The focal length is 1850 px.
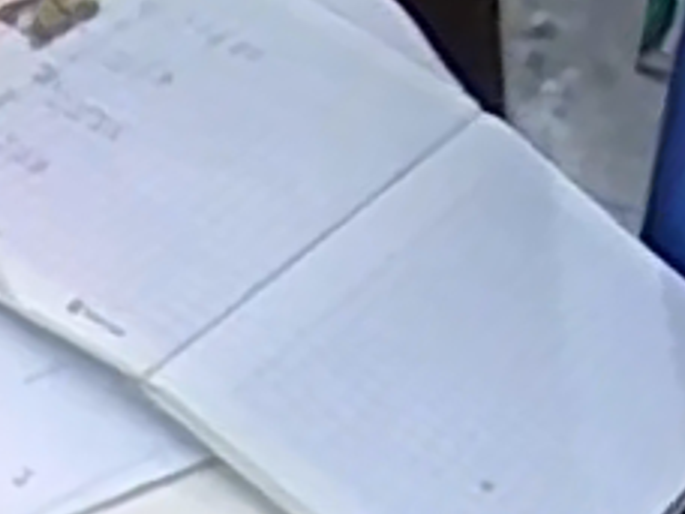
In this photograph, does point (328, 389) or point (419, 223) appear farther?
point (419, 223)

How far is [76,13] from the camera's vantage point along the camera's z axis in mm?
729

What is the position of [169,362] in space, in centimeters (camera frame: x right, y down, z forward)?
(-5.6, 3.4, 60.3)

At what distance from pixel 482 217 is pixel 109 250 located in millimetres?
145

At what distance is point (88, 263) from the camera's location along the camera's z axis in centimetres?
63.3

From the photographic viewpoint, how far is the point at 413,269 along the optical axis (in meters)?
0.67

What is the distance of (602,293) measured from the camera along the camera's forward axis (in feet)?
2.28

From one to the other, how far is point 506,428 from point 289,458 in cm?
7.9

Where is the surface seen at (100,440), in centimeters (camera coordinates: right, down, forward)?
(-7.7, 5.9, 59.7)

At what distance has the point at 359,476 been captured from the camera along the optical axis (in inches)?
23.36

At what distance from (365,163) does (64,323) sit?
0.451ft

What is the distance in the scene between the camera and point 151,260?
0.64m

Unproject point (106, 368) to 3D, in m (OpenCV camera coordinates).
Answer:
(-0.077, 0.036, 0.606)

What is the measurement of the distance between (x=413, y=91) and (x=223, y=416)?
184 mm

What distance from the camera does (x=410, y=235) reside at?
0.68m

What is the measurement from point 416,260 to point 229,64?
0.11 meters

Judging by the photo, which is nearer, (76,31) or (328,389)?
(328,389)

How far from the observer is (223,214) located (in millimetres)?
666

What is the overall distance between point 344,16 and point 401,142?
7.4 cm

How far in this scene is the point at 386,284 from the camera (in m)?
0.66
